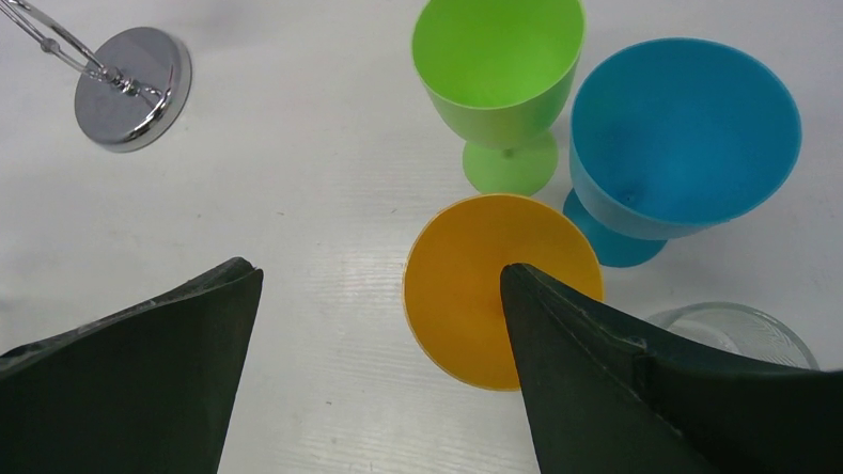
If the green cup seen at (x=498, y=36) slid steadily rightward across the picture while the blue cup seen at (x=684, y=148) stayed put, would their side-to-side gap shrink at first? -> yes
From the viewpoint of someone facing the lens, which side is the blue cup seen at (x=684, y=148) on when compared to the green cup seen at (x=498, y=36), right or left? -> left
